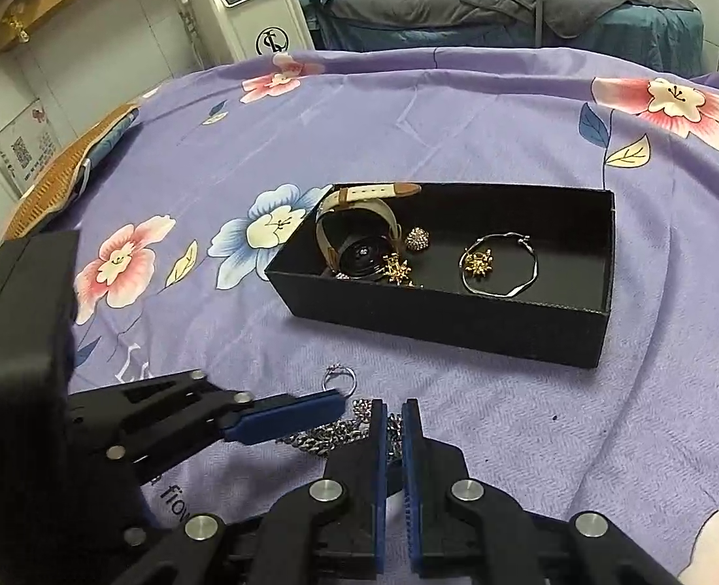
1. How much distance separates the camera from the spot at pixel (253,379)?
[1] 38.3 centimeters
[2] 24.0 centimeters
2
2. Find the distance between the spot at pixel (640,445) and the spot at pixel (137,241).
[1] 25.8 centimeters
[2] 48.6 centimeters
2
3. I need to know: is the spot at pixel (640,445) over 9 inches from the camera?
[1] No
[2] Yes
1
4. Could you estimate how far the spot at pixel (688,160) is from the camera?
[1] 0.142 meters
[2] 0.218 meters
2
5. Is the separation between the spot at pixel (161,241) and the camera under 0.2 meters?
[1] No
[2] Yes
1
